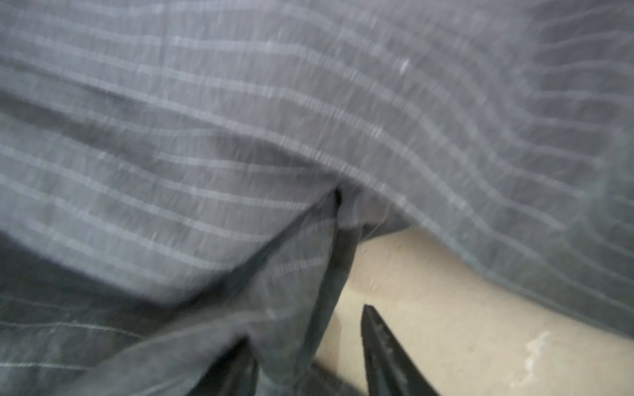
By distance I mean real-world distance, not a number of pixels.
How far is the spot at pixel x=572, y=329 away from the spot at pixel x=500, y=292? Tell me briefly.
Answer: Somewhere around 3.3 cm.
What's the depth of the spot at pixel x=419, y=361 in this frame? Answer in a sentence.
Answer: It's 11.0 cm away.
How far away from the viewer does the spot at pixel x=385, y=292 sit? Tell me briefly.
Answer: 11.7 cm or so.
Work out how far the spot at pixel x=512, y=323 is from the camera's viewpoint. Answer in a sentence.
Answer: I'd say 10.8 cm.
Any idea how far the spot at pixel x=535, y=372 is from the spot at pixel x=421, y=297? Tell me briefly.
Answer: Close to 5.7 cm.
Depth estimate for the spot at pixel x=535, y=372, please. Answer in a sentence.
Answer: That's 10.4 cm.
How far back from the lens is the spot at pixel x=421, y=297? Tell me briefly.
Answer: About 11.5 cm.
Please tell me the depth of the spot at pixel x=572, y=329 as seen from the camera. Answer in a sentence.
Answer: I'd estimate 10.5 cm.
